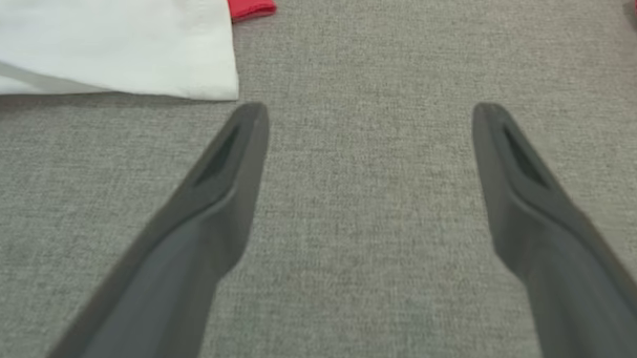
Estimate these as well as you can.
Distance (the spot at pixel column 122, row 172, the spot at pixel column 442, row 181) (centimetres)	10.9
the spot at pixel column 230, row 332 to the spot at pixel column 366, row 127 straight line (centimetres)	8.2
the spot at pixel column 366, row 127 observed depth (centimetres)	18.9
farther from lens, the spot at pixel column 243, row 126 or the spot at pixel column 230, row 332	spot at pixel column 230, row 332
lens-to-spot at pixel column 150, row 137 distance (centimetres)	18.9
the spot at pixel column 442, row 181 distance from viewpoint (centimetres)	17.6
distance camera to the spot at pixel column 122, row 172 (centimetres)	18.0
